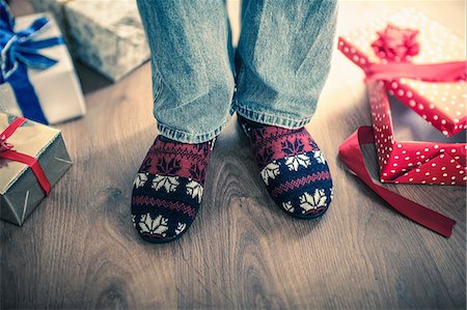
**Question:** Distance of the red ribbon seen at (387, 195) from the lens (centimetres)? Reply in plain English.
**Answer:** About 88.7 cm from the camera.

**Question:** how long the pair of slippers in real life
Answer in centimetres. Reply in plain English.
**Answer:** It comes to about 26.5 cm.

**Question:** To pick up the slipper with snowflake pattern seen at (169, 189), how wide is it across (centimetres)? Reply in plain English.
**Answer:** Approximately 9.1 cm.

